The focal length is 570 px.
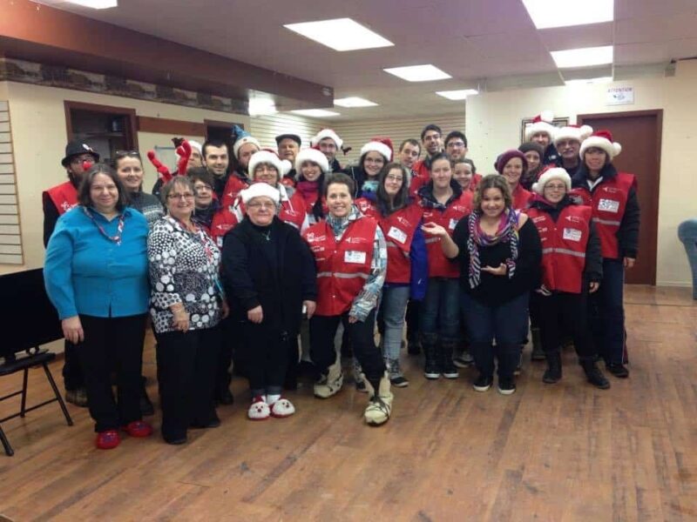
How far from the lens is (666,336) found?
15.8 feet

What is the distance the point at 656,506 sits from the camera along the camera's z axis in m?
2.38

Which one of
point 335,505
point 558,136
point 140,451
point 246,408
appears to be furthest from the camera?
point 558,136

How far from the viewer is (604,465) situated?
273 centimetres

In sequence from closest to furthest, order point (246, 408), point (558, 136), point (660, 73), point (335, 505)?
point (335, 505)
point (246, 408)
point (558, 136)
point (660, 73)

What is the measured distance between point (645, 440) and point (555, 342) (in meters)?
0.91

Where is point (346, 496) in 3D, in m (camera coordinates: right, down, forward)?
(-0.01, 1.04, 2.53)

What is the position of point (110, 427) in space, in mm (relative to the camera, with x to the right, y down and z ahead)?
(-1278, 895, 3068)

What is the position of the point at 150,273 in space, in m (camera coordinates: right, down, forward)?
(-1.02, 0.07, 2.95)

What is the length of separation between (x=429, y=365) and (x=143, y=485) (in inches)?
79.8

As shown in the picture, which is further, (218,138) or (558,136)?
(218,138)

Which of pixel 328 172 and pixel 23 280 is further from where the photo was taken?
pixel 328 172

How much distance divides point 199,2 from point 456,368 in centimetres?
334

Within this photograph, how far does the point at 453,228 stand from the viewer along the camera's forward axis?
12.4ft

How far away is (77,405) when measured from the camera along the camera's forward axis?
367 cm

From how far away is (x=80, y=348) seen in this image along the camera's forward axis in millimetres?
2926

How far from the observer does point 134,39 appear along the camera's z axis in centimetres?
510

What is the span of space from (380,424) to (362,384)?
1.83ft

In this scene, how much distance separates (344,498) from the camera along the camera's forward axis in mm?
2514

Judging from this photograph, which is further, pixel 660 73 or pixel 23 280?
pixel 660 73

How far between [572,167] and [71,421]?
12.5 feet

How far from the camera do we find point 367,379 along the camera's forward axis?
337 centimetres

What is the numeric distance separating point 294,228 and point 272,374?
88 centimetres
